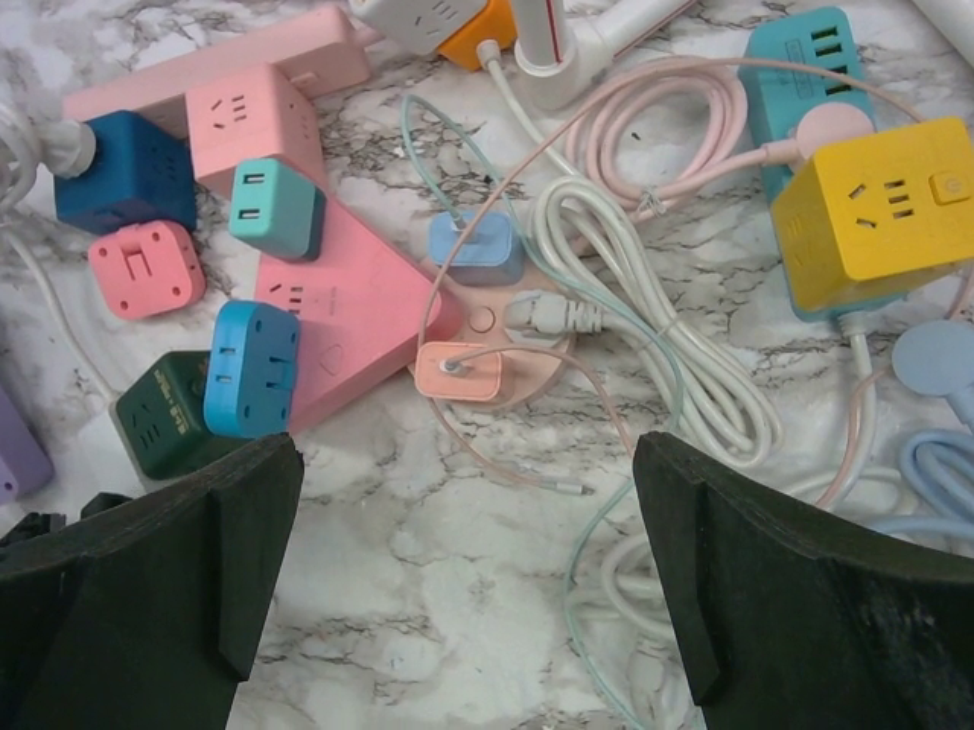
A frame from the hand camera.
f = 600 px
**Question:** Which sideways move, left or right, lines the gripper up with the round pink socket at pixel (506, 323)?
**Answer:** right

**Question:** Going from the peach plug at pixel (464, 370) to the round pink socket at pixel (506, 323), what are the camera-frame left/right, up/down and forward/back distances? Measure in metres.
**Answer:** right by 0.020 m, up by 0.025 m, forward by 0.033 m

